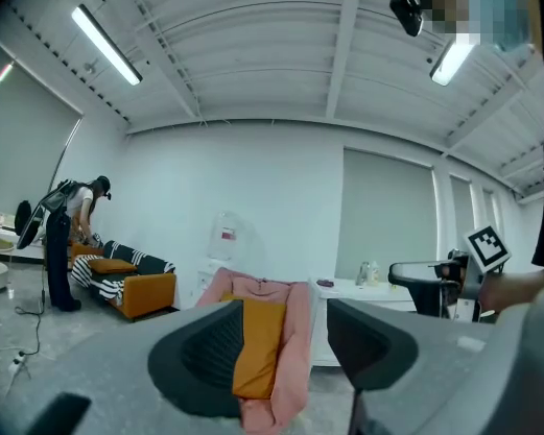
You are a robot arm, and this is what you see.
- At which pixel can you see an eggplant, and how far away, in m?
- Can't see any eggplant
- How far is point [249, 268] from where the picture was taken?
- ~1.65 m
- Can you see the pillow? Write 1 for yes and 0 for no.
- 1
